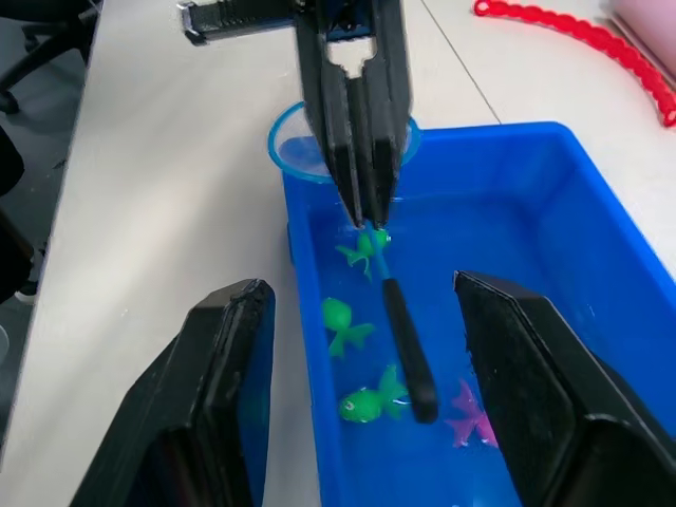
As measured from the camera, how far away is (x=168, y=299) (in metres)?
0.26

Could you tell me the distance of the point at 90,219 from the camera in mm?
291

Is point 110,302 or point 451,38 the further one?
point 451,38

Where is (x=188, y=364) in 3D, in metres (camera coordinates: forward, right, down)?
(0.063, -0.023, 0.017)

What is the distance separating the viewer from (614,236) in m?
0.24

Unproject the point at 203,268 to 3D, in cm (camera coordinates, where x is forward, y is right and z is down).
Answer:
(27.8, -9.0, 1.3)

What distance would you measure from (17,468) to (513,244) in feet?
1.05

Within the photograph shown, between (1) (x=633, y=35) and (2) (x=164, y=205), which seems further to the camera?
(1) (x=633, y=35)

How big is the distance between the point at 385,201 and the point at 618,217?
0.19 meters

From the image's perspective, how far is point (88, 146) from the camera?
334 mm

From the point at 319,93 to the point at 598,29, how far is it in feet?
1.64

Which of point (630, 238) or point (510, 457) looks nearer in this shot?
point (510, 457)

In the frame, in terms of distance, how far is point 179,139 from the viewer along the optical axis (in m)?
0.34

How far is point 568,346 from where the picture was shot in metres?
0.06

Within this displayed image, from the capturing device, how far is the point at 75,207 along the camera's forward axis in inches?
11.67

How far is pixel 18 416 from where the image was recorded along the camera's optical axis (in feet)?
0.71

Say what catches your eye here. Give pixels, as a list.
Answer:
- net (290,153)
- dark handle (407,342)

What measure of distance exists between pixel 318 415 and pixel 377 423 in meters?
0.06
